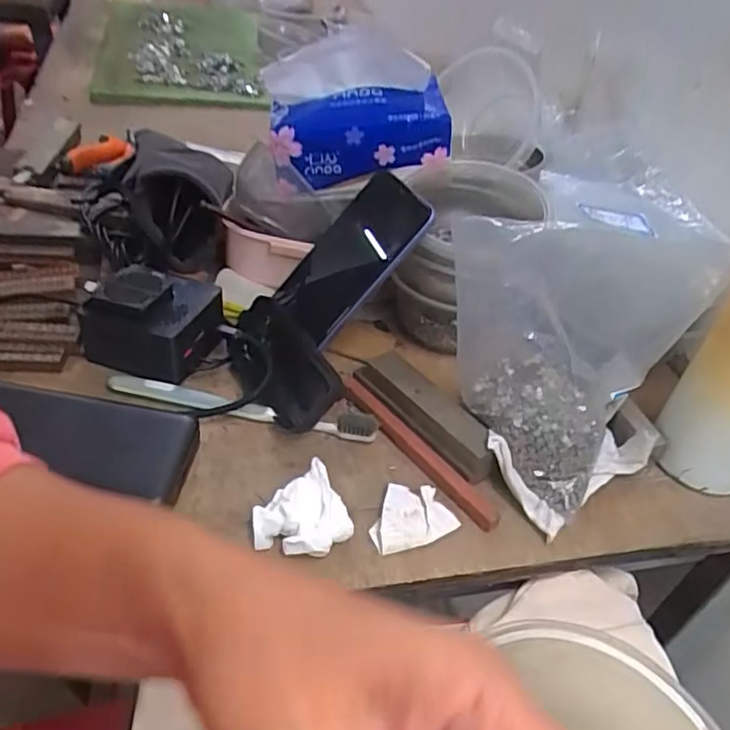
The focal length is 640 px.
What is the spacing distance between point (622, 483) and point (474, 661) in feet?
1.10

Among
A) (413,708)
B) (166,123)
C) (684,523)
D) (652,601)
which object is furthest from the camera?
(166,123)

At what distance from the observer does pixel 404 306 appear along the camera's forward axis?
1.901 ft

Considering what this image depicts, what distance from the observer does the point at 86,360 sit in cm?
45.9

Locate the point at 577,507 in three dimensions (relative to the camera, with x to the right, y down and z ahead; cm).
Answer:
(13.7, 9.1, 41.2)

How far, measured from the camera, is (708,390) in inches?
16.02

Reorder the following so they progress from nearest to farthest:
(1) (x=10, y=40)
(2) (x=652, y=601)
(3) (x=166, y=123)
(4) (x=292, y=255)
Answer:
(4) (x=292, y=255)
(2) (x=652, y=601)
(3) (x=166, y=123)
(1) (x=10, y=40)

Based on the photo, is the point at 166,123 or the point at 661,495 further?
the point at 166,123

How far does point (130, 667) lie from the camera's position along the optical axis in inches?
8.06

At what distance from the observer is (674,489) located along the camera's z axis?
1.444ft

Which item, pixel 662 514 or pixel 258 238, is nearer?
pixel 662 514

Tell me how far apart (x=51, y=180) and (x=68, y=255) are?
0.13m

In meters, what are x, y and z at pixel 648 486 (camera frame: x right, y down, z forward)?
(0.196, 0.084, 0.442)

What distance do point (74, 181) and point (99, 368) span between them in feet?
0.83

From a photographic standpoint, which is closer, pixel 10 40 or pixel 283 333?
pixel 283 333

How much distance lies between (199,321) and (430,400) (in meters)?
0.17

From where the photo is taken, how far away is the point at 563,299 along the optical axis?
419 mm

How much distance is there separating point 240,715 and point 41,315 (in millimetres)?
409

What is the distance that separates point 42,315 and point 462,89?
0.40m

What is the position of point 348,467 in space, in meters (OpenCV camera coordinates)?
(-0.011, 0.068, 0.421)

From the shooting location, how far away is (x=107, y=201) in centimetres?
57.5

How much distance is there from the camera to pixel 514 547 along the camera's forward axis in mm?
386

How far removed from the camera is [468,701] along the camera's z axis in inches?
5.72
